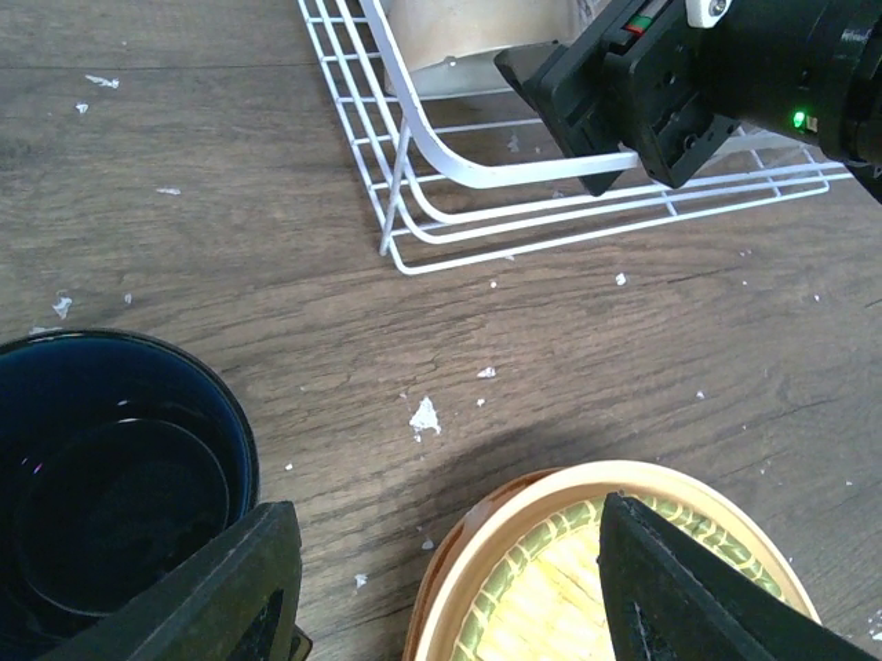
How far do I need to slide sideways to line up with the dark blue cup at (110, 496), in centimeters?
It comes to 12.9 centimeters left.
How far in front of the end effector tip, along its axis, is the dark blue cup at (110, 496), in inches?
About 3.4 inches, forward only.
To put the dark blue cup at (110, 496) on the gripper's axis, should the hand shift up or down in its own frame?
It's down.
